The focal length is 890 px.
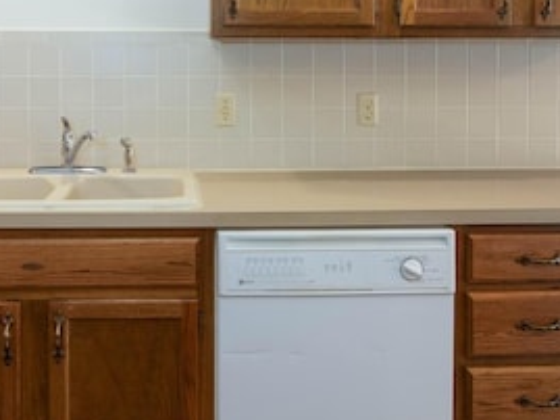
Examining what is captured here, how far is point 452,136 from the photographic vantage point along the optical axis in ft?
9.42

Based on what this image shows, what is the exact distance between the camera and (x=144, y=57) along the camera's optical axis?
9.06ft

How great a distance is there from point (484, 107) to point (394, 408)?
1.11 metres

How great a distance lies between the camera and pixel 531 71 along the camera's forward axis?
2.87m

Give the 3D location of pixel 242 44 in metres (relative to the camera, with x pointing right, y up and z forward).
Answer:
(-0.12, 0.53, 2.79)

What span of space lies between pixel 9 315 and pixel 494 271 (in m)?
1.18

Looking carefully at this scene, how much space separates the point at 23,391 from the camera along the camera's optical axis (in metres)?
2.18

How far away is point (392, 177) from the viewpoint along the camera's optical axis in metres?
2.70

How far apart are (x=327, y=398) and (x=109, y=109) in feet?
3.81

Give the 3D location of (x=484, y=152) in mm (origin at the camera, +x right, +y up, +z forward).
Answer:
(665, 189, 2889)

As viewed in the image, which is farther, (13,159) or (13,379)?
(13,159)

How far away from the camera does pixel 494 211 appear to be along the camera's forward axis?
7.18ft

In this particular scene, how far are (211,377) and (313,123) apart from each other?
96cm

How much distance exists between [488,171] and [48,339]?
1469 mm

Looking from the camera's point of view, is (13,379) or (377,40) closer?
(13,379)

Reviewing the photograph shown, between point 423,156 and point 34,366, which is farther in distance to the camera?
point 423,156

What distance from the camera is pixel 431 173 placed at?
9.13 ft

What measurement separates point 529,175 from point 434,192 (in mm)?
508

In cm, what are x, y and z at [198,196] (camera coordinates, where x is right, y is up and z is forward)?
(-21, 4, 233)

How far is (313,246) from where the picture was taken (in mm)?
2151

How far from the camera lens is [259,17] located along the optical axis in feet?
7.94
